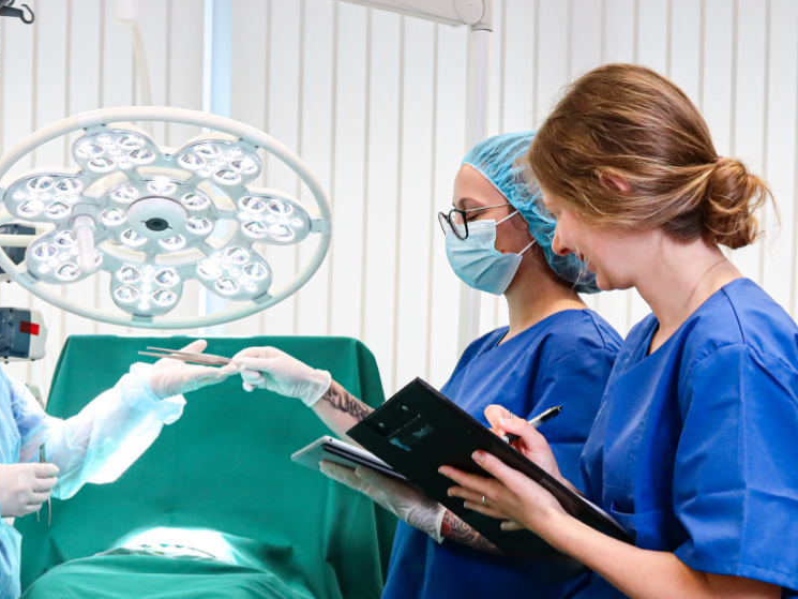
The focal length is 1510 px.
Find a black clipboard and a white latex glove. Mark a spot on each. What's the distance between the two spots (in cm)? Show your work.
Black clipboard: pixel (454, 443), depth ≈ 171.8 cm
White latex glove: pixel (391, 496), depth ≈ 204.7 cm
Offset across the image ≈ 8.2 cm
Depth offset = 204.7 - 171.8 = 32.9 cm
Total distance = √(offset across the image² + depth offset²) = √(8.2² + 32.9²) = 33.9 cm
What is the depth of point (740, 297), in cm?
155.2
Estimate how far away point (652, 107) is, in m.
1.579
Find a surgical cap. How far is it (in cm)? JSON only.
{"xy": [527, 199], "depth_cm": 199.1}
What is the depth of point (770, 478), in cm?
148.5
